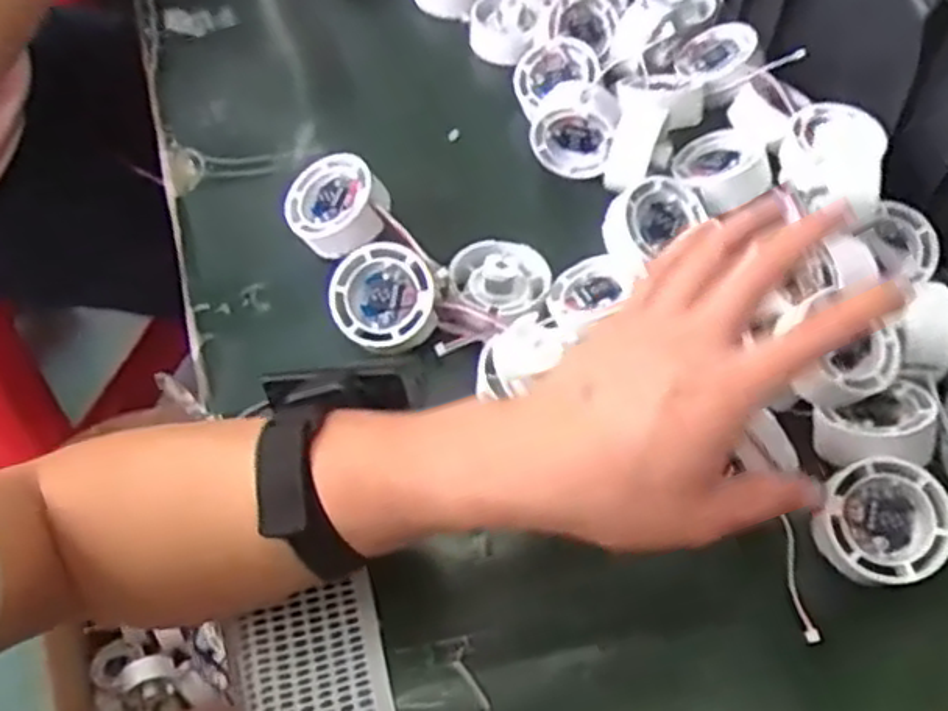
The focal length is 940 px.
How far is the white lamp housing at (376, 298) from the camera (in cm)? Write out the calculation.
Endpoints: (383, 241), (383, 354)
True size ≈ 6.0 cm
Size in pixels = 354 - 241 = 113 px
Distance from the camera = focal length · true size / size in pixels = 940 · 6.0 / 113 = 49.9 cm
